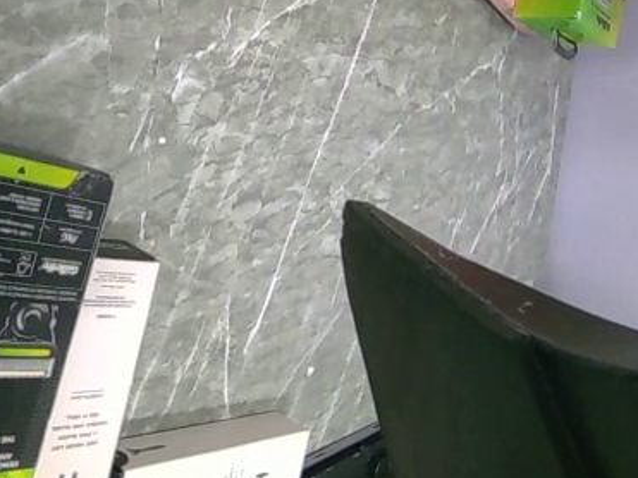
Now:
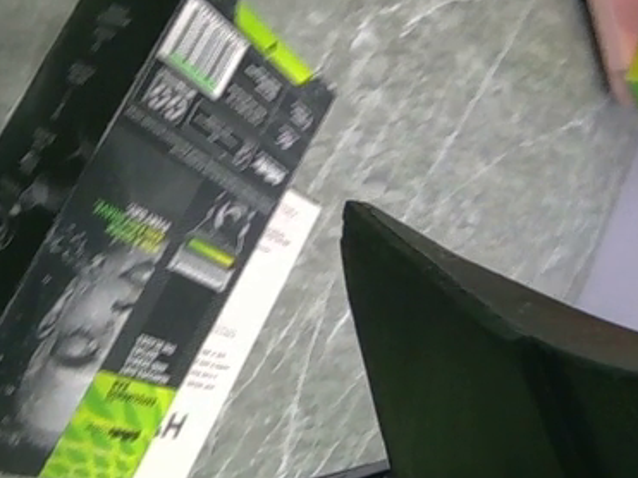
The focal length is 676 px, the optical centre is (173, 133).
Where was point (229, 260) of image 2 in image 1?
[46, 351]
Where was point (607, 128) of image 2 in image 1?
[527, 56]
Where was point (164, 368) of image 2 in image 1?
[9, 456]
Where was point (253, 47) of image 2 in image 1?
out of view
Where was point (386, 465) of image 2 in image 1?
[358, 435]
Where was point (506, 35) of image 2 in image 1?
[360, 21]
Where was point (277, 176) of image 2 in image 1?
[71, 268]
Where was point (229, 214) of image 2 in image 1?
[29, 315]
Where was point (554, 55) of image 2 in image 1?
[430, 17]
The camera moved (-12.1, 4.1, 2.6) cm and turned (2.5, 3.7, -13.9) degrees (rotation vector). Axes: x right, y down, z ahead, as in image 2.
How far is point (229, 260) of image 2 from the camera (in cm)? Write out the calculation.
Same point in image 1: (46, 351)
Lens distortion: small
With the camera's turn undone = (46, 351) rotated by (-2.5, -3.7, 13.9) degrees = (-56, 344)
Shift in x = -56 - 229 = -285 px
Pixels from centre = -56 - 173 = -229 px
Depth = (focal length × move right - pixels from centre × move ahead) / shift = (676 × (-12.1) - (-229) × 2.6) / (-285) = (-8179.6 - (-595.4)) / (-285) = -7584.2 / (-285) = 26.6 cm
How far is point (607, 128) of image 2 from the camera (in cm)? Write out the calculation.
Same point in image 1: (527, 56)
Lens distortion: too large to triangulate
Depth by eye ≈ 67.9 cm
